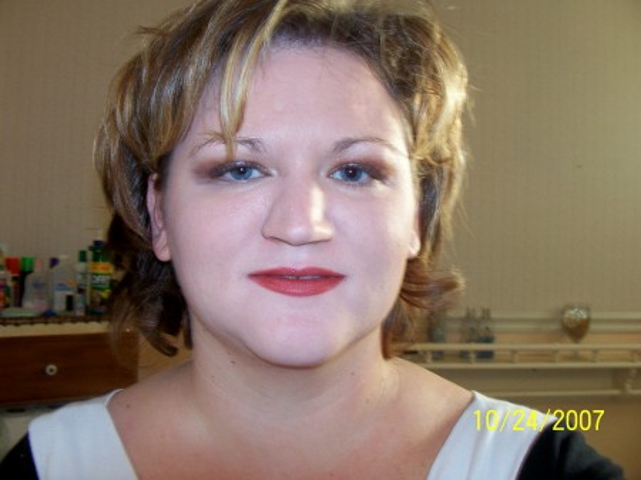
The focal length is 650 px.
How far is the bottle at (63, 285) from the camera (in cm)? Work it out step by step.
Edge pixels: (61, 255), (61, 314)
Physical span ≈ 19.1 cm
Span in the image = 314 − 255 = 59 px
Distance = focal length × physical span ÷ span in the image = 650 × 19.1 ÷ 59 = 210.4 cm
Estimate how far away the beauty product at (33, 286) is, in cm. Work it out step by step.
Edge pixels: (40, 259), (35, 314)
Physical span ≈ 18.1 cm
Span in the image = √((40 − 35)² + (314 − 259)²) = 55 px
Distance = focal length × physical span ÷ span in the image = 650 × 18.1 ÷ 55 = 213.9 cm
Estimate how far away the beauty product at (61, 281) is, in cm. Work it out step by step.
Edge pixels: (61, 255), (61, 314)
Physical span ≈ 19.2 cm
Span in the image = 314 − 255 = 59 px
Distance = focal length × physical span ÷ span in the image = 650 × 19.2 ÷ 59 = 211.5 cm
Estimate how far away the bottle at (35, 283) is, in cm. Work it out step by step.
Edge pixels: (36, 259), (36, 314)
Physical span ≈ 18.1 cm
Span in the image = 314 − 259 = 55 px
Distance = focal length × physical span ÷ span in the image = 650 × 18.1 ÷ 55 = 213.9 cm
